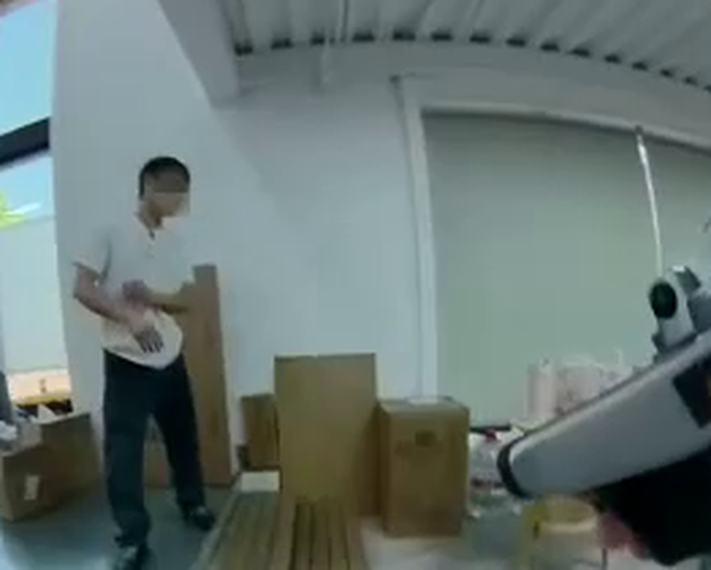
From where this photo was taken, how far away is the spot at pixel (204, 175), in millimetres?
approx. 2439 millimetres
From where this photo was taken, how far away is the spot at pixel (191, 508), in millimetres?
approx. 1490 millimetres
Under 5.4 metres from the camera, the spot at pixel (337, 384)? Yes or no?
yes
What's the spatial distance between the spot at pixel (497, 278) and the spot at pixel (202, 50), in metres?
approx. 2.089 metres
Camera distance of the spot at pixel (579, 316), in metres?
approx. 2.738 metres
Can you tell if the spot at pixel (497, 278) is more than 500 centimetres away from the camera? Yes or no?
no
